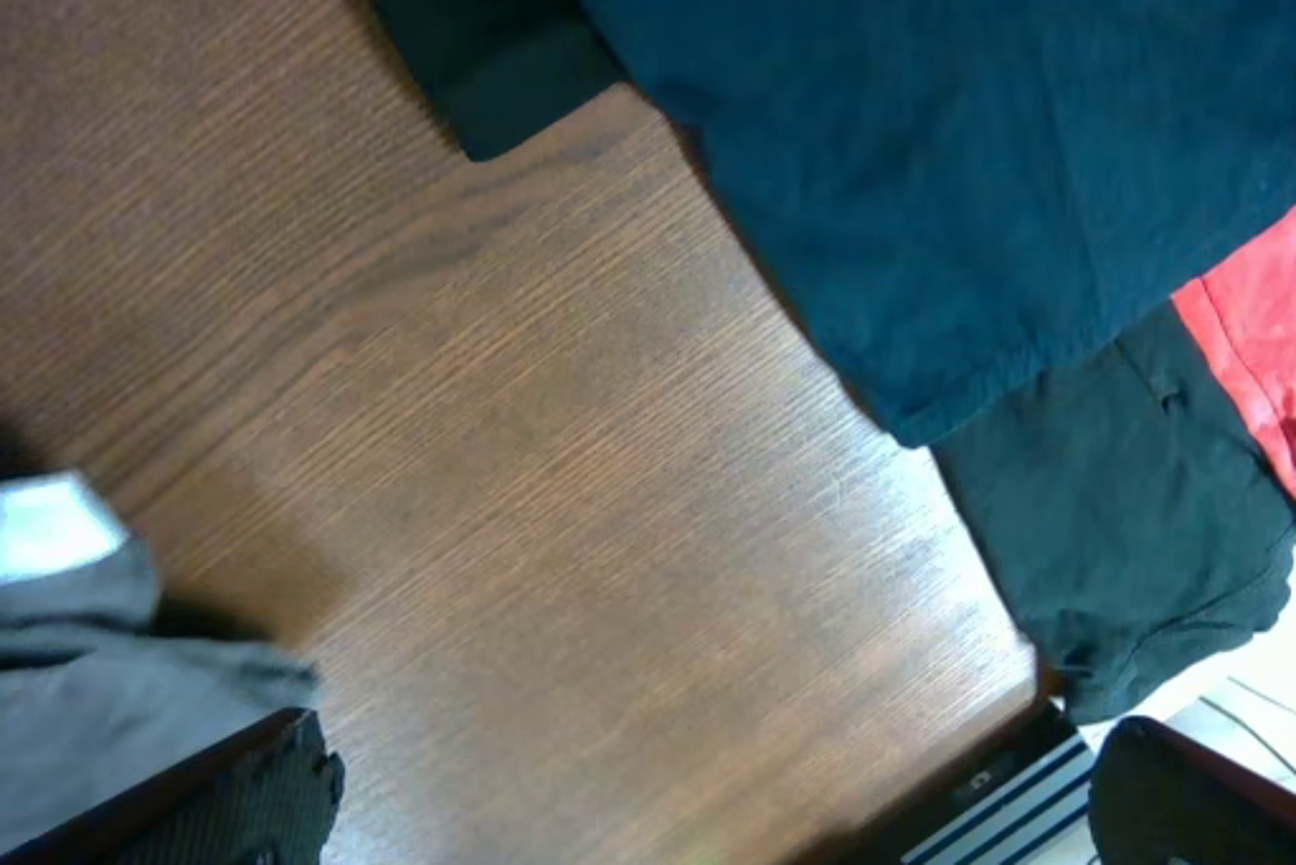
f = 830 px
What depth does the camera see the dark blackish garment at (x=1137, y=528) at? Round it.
approx. 34 cm
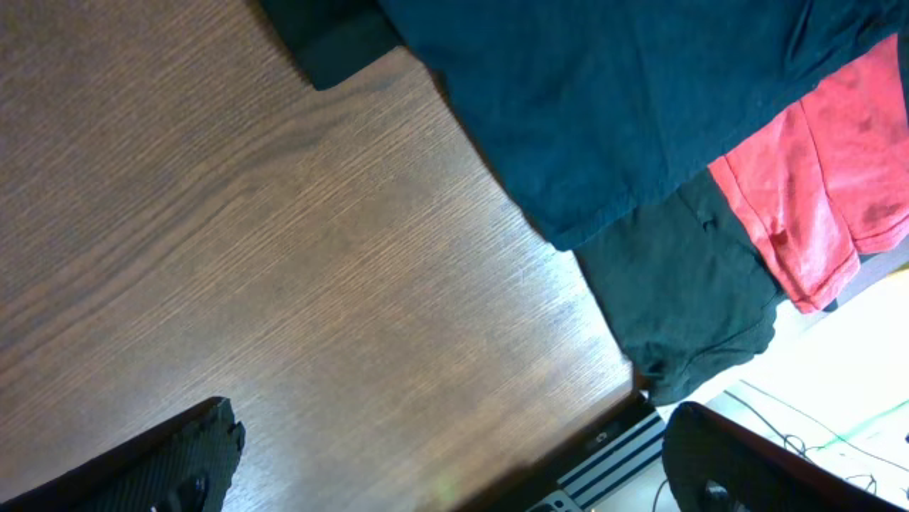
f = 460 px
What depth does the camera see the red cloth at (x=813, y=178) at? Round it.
approx. 32 cm
